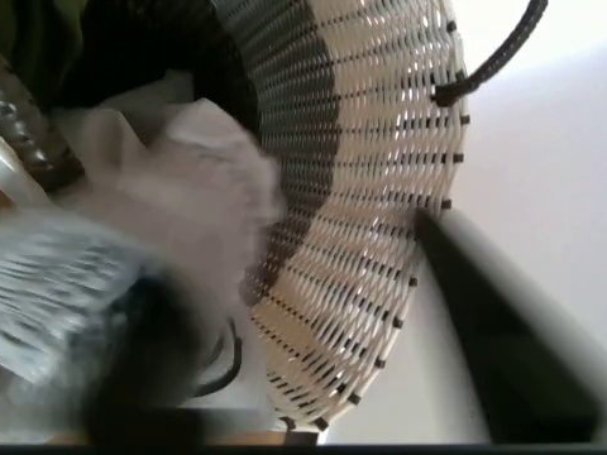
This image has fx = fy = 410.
**Question:** Find the depth of the spot at x=371, y=192.
1. 159.0 centimetres
2. 79.6 centimetres
3. 317.6 centimetres
4. 39.8 centimetres
**Answer:** 4.

**Question:** Find the depth of the spot at x=567, y=291.
1. 55.4 centimetres
2. 34.5 centimetres
**Answer:** 1.

**Question:** Find the depth of the spot at x=498, y=202.
1. 32.0 centimetres
2. 130.8 centimetres
3. 15.9 centimetres
4. 64.7 centimetres
**Answer:** 4.

